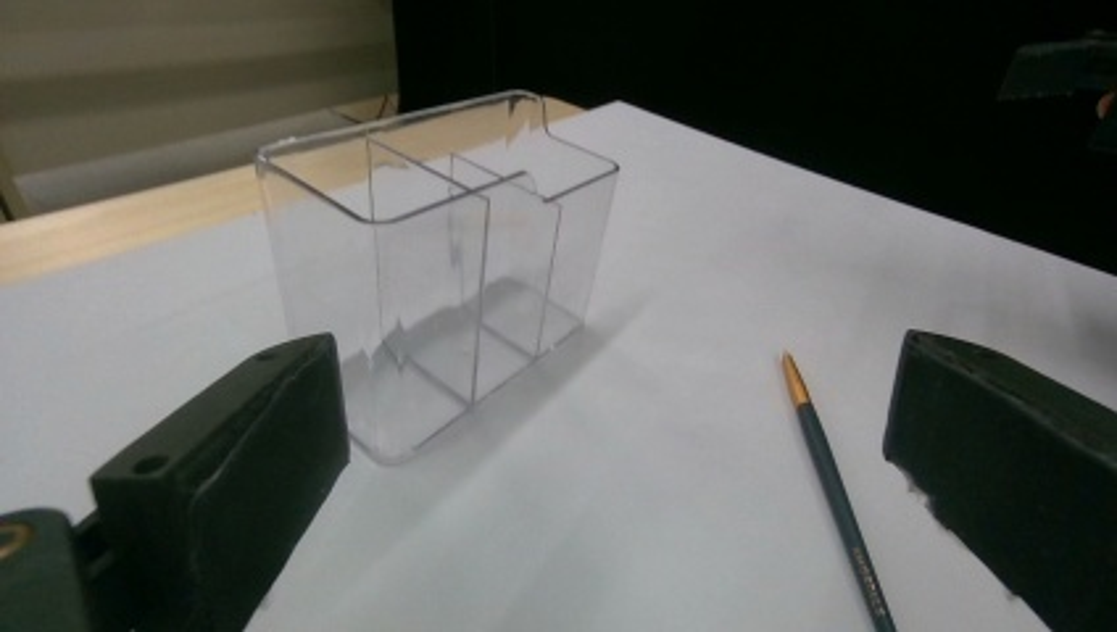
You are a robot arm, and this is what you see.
> Before I pick it up, is the box wider than 70 millimetres? (yes/no)
Yes.
> If I drew a straight line from the box at (435,277) to the gold-ended pencil at (833,480), how long would it be, in millimetres? Just the number.
172
> Who's closer to the camera, the gold-ended pencil or the box?
box
